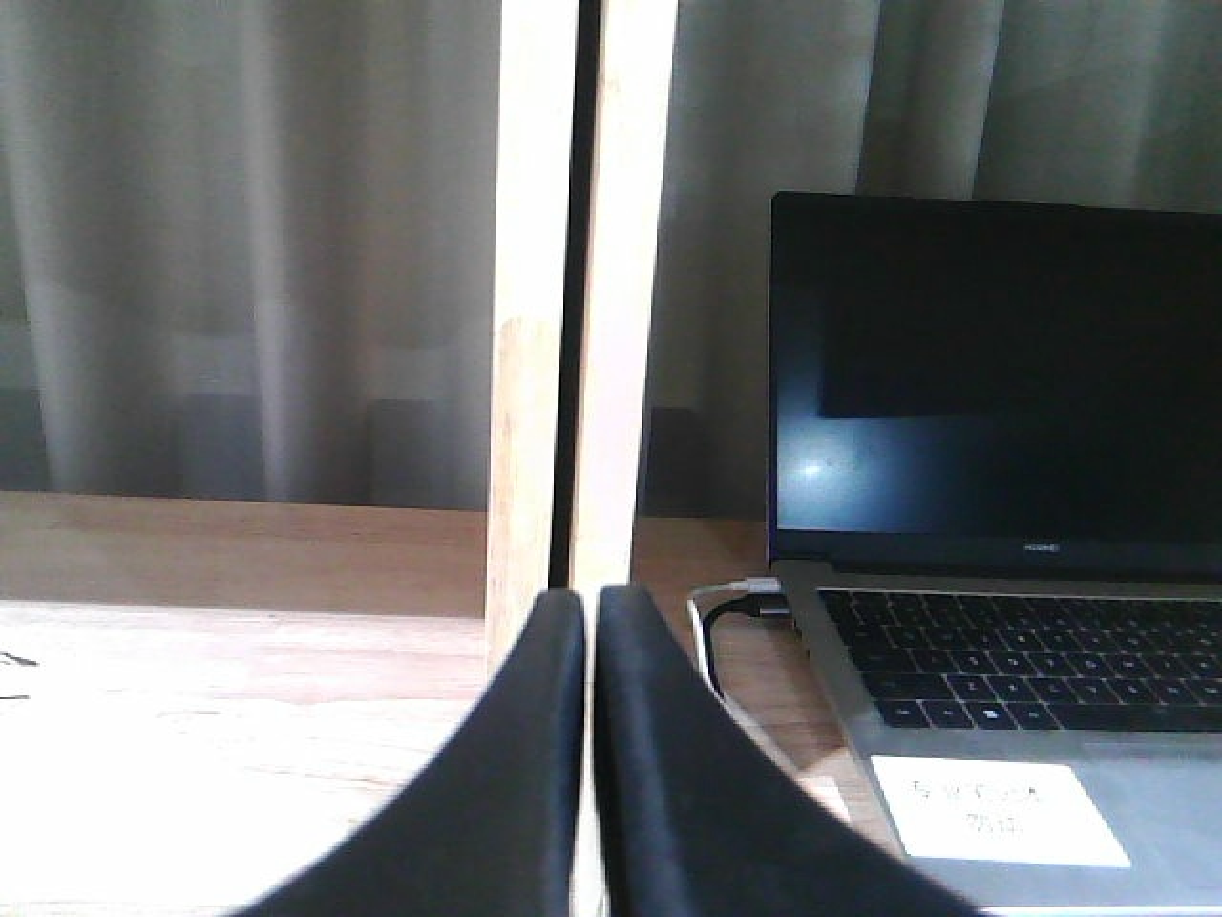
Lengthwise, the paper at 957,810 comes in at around 8.0 centimetres.
